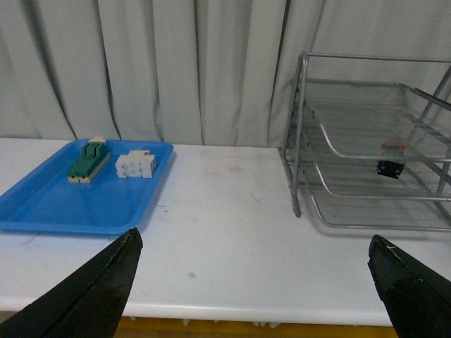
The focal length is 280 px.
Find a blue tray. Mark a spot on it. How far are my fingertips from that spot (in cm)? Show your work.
Where the fingertips would meet: at (249, 232), depth: about 10.2 cm
Blue tray: at (42, 205), depth: about 52.6 cm
Forward = object depth - fingertip depth = 52.6 - 10.2 = 42.4 cm
Right of the fingertips: about -35.3 cm
Down from the fingertips: about 3.9 cm
Total distance = sqrt(forward^2 + right^2 + down^2) = sqrt(42.4^2 + (-35.3)^2 + 3.9^2) = 55.3 cm
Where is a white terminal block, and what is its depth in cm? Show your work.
Position in the image: (136, 164)
Edges: (115, 164), (156, 164)
Span in the image = 156 - 115 = 41 px
Real span: about 8.6 cm
Distance from the camera = focal length * real span / span in the image = 280 * 8.6 / 41 = 58.7 cm
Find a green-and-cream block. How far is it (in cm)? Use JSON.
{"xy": [88, 161], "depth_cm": 61.4}
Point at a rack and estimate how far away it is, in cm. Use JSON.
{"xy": [300, 141], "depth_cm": 51.9}
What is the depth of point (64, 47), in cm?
61.9
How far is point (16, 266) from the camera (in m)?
0.40
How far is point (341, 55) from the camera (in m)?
0.59
